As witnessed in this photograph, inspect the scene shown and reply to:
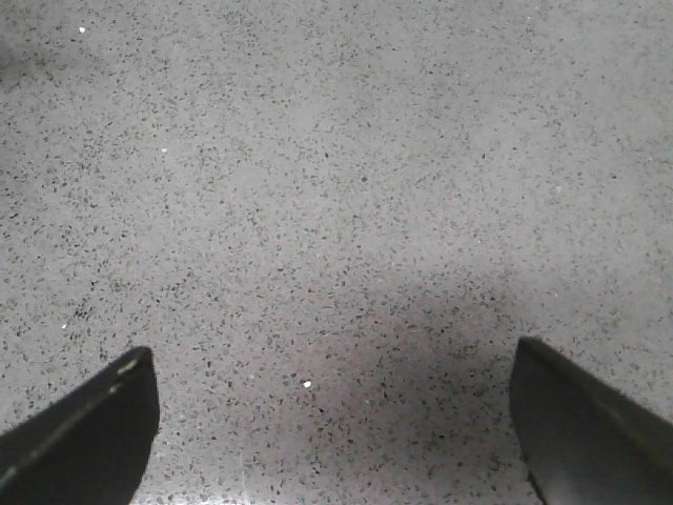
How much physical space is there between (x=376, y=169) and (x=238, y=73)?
0.108 metres

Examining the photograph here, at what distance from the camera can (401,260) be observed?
0.287 metres

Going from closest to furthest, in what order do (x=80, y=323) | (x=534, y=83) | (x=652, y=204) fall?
(x=80, y=323)
(x=652, y=204)
(x=534, y=83)

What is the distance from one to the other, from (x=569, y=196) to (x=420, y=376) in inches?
5.48

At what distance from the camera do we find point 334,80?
0.328m

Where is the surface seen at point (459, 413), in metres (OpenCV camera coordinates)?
(0.063, 0.087, 0.260)

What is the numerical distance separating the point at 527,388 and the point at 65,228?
262 millimetres

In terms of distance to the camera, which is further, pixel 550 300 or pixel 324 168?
pixel 324 168

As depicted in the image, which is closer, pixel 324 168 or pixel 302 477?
pixel 302 477

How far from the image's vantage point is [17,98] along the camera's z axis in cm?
31.5

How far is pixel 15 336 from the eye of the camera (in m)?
0.266

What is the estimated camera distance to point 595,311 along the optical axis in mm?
281

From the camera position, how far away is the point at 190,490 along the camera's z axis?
9.60 inches

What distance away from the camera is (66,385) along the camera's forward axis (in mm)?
258

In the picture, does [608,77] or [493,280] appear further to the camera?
[608,77]

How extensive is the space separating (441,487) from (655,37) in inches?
12.54

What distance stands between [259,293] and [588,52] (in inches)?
10.42

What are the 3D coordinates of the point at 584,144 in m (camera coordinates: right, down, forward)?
(0.153, -0.058, 0.318)

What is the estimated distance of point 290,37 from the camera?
0.338 metres

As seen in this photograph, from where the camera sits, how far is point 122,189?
0.296 m

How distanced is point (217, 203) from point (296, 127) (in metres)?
0.067

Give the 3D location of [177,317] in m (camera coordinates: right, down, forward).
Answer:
(-0.082, 0.040, 0.272)

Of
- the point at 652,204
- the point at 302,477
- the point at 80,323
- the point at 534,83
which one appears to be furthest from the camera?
the point at 534,83
